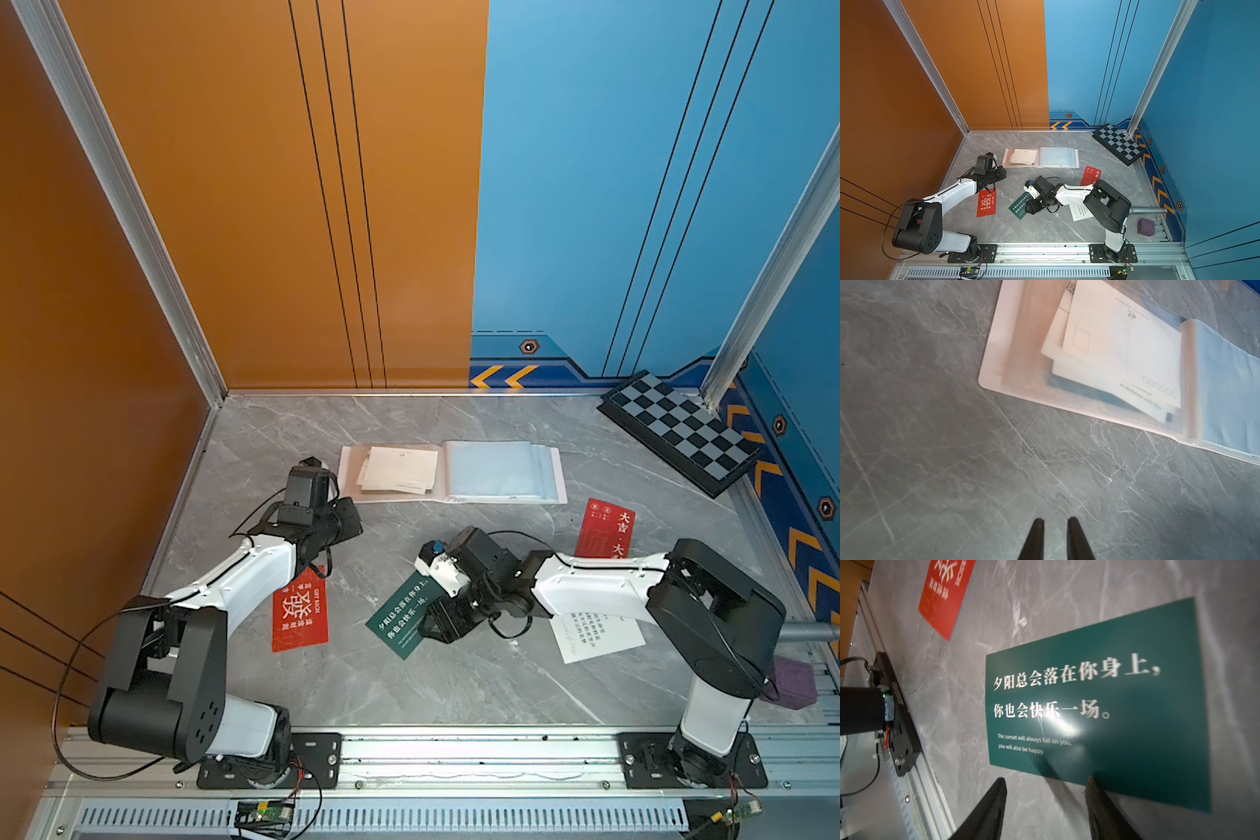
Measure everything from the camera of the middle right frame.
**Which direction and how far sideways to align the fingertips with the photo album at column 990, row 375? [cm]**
5.4 cm left

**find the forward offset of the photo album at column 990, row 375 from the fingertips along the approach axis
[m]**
around 0.096 m

